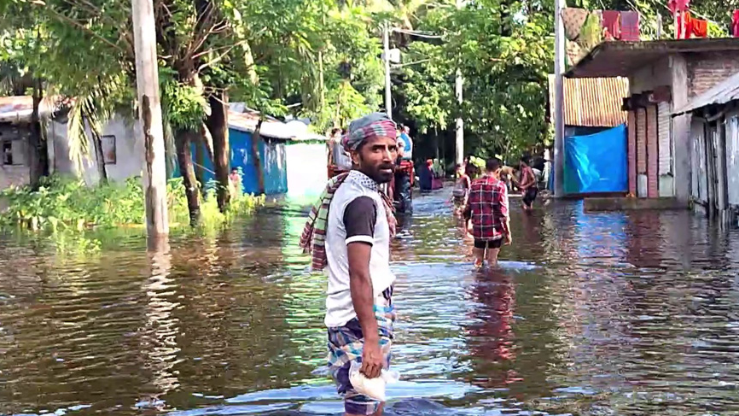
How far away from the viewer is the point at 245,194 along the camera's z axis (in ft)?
108

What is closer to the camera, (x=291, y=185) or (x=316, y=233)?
(x=316, y=233)

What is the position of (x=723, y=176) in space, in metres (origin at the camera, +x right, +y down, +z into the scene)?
(6.19, -0.55, 18.97)

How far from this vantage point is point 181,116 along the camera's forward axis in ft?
72.5

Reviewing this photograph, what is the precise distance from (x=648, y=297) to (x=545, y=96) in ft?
86.3

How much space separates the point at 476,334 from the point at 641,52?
1588 centimetres

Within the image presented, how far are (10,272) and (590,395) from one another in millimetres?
9818

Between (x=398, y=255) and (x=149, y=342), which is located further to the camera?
(x=398, y=255)

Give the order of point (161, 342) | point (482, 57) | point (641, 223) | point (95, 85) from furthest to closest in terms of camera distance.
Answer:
point (482, 57), point (95, 85), point (641, 223), point (161, 342)

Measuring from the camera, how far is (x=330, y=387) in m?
6.82

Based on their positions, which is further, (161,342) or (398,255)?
(398,255)

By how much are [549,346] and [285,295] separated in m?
3.85

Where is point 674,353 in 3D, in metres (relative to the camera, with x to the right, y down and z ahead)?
(2.13, 1.01, 7.58)

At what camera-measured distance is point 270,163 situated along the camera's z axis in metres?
42.1

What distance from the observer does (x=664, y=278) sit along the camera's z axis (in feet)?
38.2

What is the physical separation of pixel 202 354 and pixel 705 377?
11.7 ft

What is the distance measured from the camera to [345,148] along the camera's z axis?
16.4ft

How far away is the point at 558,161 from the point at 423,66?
76.3 ft

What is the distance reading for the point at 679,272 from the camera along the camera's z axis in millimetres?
12050

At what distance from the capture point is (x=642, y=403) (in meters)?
6.16

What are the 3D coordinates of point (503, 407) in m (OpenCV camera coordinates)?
(0.77, 1.14, 6.21)

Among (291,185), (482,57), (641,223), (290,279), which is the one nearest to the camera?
(290,279)

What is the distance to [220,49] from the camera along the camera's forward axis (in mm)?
23797
